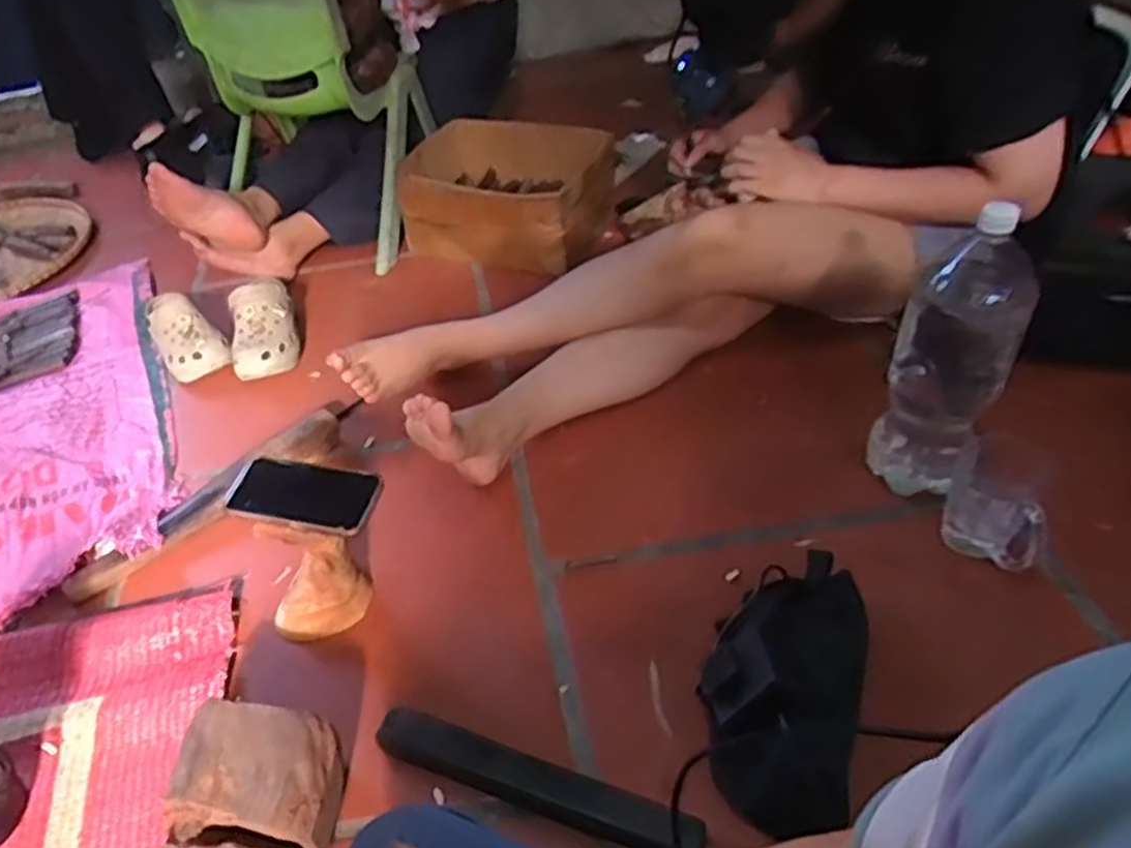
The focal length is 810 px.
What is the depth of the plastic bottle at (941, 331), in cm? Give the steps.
Endpoints: (1008, 201), (897, 495)
True span ≈ 32.3 cm
Span in the image = √((1008 − 897)² + (495 − 201)²) = 314 px
Distance = focal length × true span / span in the image = 810 × 32.3 / 314 = 83.3 cm
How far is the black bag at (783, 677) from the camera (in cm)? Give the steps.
Endpoints: (811, 549), (777, 840)
True span ≈ 26.9 cm
Span in the image = √((811 − 777)² + (840 − 549)²) = 293 px
Distance = focal length × true span / span in the image = 810 × 26.9 / 293 = 74.4 cm
